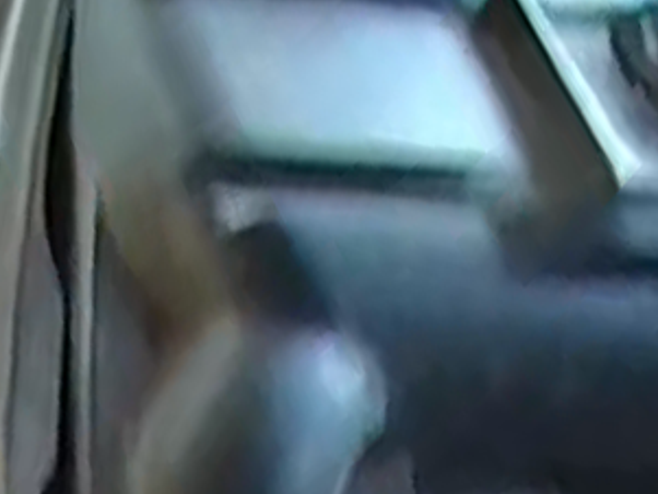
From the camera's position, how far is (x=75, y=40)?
28.2 cm

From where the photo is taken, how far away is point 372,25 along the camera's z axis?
278 millimetres

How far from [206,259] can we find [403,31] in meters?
0.064

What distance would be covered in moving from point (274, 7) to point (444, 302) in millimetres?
64

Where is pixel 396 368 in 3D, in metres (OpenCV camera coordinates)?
(0.010, 0.019, 0.237)

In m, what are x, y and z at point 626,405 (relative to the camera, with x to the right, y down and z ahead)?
(0.049, 0.026, 0.254)

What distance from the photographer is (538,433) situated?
0.250 m

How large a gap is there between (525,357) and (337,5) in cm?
7.6

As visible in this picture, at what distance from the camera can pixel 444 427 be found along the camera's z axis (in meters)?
0.241

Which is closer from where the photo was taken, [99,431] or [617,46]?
[99,431]

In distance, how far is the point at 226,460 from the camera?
0.232m

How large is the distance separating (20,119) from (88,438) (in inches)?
2.58

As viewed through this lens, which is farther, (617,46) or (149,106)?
(617,46)

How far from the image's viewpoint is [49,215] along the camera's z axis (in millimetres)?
262

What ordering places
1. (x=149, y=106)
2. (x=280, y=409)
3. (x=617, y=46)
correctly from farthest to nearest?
(x=617, y=46) → (x=149, y=106) → (x=280, y=409)

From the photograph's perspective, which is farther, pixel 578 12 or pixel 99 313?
pixel 578 12

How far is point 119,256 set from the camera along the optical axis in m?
0.252

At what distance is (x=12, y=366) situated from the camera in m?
0.245

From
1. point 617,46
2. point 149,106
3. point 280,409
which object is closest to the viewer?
point 280,409

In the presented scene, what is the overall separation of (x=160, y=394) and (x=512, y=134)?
0.240ft

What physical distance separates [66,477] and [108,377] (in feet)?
0.060

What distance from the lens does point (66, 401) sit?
0.241m

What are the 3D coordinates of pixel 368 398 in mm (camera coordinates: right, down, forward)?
(6, 23, 237)
